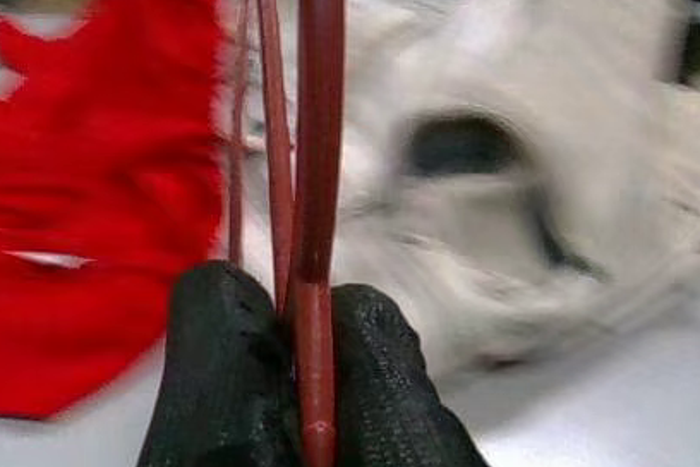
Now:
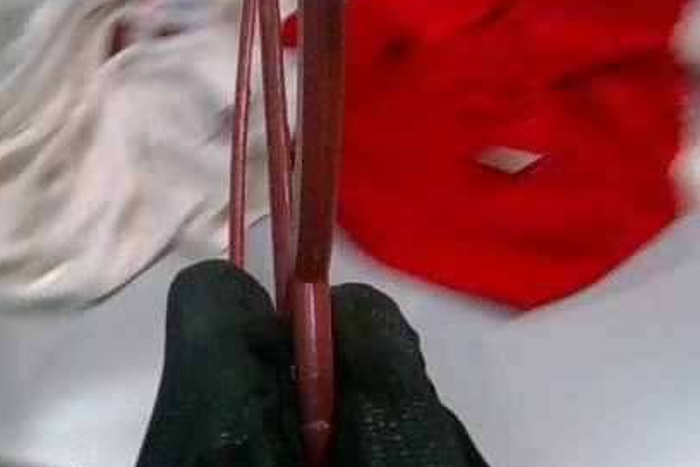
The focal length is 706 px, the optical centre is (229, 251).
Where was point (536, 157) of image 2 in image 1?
[72, 254]
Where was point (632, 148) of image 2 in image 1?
[170, 231]
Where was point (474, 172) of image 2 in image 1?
[15, 278]
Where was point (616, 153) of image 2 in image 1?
[156, 238]
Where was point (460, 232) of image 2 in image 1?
out of view
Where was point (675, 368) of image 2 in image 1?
hidden
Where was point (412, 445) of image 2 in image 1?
on the gripper
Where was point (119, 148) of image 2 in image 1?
out of view
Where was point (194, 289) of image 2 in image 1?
on the gripper
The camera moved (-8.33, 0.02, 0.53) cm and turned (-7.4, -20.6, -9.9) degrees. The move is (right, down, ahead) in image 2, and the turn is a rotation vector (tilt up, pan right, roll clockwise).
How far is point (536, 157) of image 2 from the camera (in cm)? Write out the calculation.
In image 1: (72, 254)
Lens distortion: small
Corrected for the turn = (72, 254) rotated by (7.4, 20.6, 9.9) degrees = (338, 157)
Parallax in x = 338 - 536 = -198 px
Pixels from centre = 338 - 229 = 109 px
Depth = (focal length × move right - pixels from centre × move ahead) / parallax = (706 × (-8.33) - 109 × 0.53) / (-198) = (-5880.98 - 57.77) / (-198) = -5938.75 / (-198) = 30.0 cm
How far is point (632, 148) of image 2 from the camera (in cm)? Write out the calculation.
In image 1: (170, 231)
Lens distortion: small
Corrected for the turn = (170, 231) rotated by (7.4, 20.6, 9.9) degrees = (442, 148)
Parallax in x = 442 - 632 = -190 px
Pixels from centre = 442 - 229 = 213 px
Depth = (focal length × move right - pixels from centre × move ahead) / parallax = (706 × (-8.33) - 213 × 0.53) / (-190) = (-5880.98 - 112.89) / (-190) = -5993.87 / (-190) = 31.5 cm
